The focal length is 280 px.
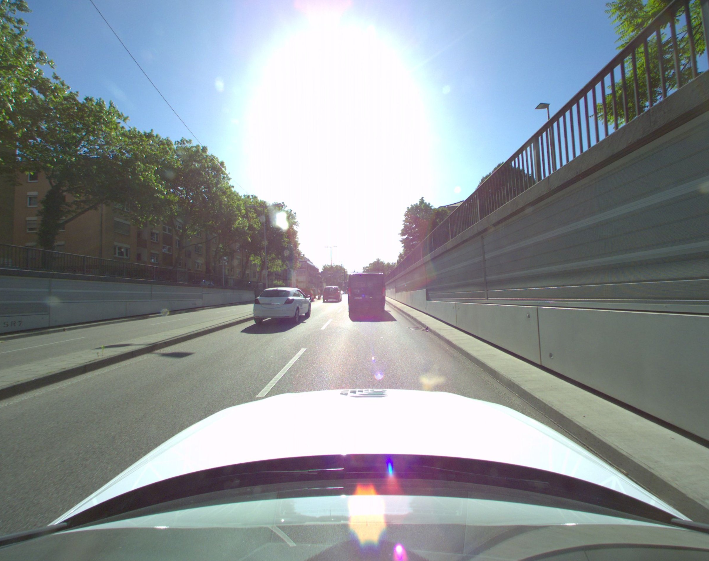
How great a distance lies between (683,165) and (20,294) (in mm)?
19120

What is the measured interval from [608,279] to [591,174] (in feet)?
4.06

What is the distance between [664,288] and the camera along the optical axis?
8.44 feet

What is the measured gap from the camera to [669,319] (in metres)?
2.49

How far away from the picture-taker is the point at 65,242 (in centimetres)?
3137

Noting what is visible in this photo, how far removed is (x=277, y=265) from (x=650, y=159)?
68279 millimetres

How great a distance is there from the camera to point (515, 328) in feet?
16.6

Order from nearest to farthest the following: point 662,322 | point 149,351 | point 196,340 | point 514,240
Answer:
point 662,322
point 514,240
point 149,351
point 196,340

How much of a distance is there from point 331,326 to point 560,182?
8.17 meters

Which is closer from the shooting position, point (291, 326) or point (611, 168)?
point (611, 168)

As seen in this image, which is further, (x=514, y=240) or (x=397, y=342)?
(x=397, y=342)

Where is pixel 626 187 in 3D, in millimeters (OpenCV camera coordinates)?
(2822, -944, 2896)

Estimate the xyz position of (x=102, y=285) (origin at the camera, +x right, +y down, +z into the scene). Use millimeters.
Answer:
(-13571, 285, 15633)

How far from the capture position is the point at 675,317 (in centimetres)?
243

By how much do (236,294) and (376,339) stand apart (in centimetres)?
2757

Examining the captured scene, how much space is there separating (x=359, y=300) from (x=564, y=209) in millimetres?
11584

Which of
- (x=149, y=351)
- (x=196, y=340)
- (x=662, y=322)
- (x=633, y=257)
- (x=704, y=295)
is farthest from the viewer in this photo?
(x=196, y=340)

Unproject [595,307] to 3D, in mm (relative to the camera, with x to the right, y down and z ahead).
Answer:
(2946, 331, 3427)

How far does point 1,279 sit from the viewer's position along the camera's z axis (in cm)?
1135

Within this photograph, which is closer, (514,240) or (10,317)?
(514,240)

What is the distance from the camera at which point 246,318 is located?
12.1m

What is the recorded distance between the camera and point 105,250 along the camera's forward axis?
1228 inches

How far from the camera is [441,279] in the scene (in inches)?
393
